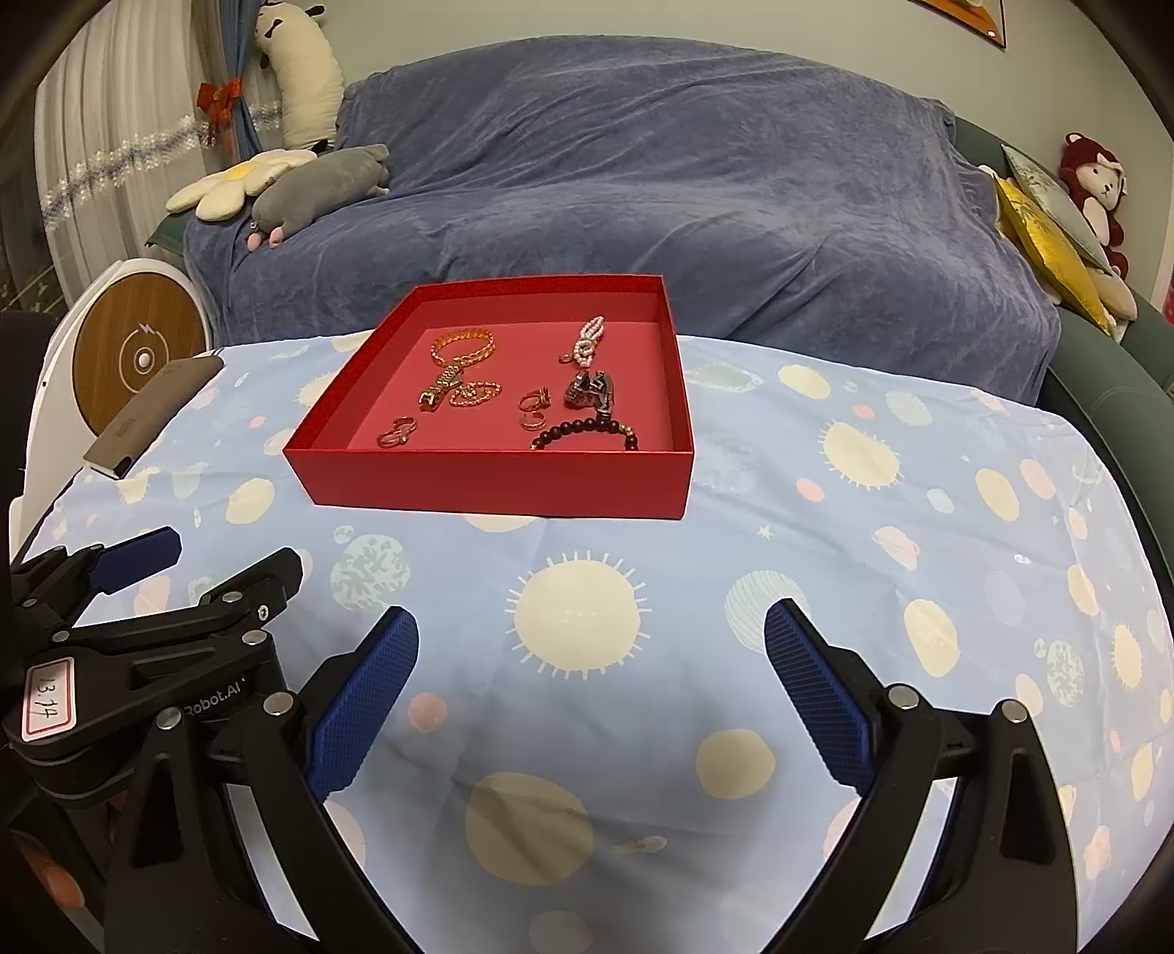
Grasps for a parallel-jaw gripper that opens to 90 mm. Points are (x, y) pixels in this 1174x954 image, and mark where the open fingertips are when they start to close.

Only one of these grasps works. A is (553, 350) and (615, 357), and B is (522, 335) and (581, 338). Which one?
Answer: A

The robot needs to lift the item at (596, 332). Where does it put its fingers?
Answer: [[566, 341], [610, 346]]

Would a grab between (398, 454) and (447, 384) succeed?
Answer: No

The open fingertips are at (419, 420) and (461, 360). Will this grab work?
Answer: Yes

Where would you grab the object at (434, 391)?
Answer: [[422, 420], [454, 360]]

